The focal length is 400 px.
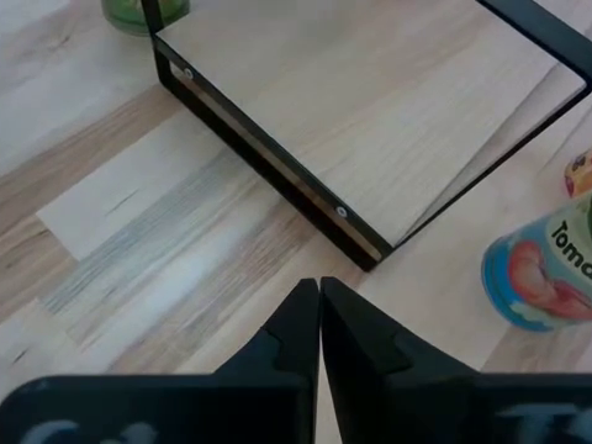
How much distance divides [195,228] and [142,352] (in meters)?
0.080

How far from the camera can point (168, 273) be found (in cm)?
24.1

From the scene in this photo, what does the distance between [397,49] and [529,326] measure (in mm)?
203

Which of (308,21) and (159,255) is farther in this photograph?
(308,21)

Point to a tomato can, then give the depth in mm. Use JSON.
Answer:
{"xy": [580, 252], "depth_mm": 199}

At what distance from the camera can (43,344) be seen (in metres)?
0.215

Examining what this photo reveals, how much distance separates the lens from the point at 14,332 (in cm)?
21.5

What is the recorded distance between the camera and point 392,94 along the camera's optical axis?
0.868 ft

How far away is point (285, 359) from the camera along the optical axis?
0.062 metres

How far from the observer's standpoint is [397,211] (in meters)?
0.232

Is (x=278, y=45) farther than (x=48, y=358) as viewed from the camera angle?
Yes

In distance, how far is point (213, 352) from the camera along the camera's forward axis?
22.8 cm

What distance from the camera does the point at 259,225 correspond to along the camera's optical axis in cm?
26.2

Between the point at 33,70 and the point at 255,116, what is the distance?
17.5 centimetres

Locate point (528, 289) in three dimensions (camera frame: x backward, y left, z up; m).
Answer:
(-0.237, -0.136, -0.039)

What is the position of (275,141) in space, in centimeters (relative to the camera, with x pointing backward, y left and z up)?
(-23.8, 1.2, 4.8)

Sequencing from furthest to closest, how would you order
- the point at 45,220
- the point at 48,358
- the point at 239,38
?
the point at 239,38
the point at 45,220
the point at 48,358

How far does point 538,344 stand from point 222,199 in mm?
226
